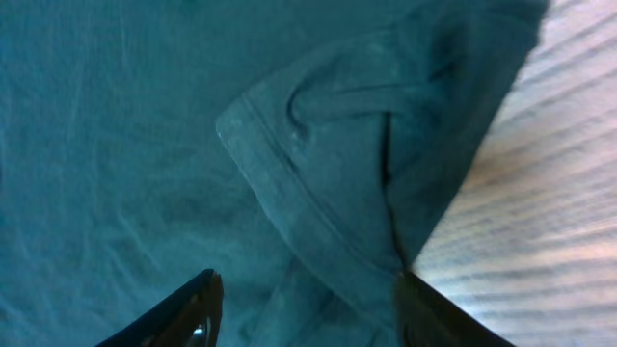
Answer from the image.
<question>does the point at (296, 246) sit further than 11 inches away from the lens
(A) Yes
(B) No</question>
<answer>(B)</answer>
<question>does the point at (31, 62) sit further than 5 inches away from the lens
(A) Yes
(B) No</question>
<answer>(A)</answer>
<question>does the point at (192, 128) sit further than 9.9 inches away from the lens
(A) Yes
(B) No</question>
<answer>(B)</answer>
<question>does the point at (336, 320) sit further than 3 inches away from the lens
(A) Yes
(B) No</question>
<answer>(A)</answer>
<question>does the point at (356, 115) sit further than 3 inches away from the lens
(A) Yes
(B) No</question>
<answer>(A)</answer>
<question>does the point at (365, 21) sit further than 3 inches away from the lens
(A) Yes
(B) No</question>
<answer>(A)</answer>
